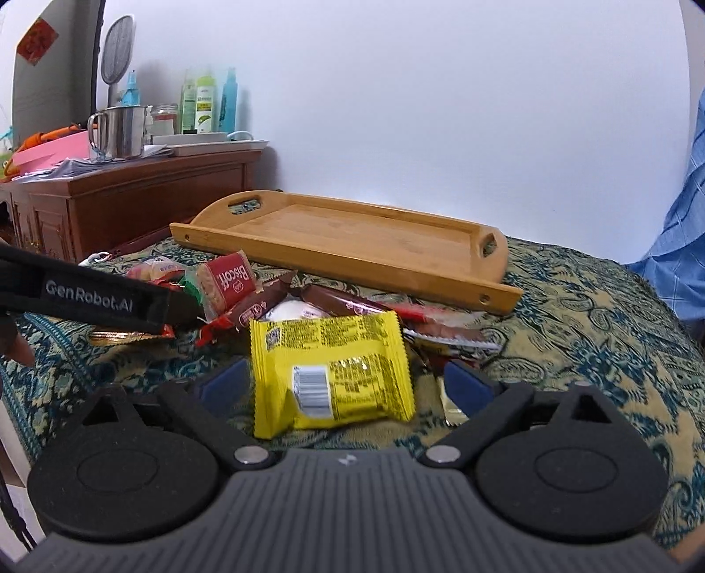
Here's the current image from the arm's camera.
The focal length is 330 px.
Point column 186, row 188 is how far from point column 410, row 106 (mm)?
485 millimetres
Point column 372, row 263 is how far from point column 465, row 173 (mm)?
477 millimetres
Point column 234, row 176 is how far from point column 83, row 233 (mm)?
369 millimetres
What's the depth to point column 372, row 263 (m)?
0.283 metres
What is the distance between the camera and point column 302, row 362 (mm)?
172 millimetres
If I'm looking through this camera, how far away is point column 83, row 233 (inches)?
13.7 inches
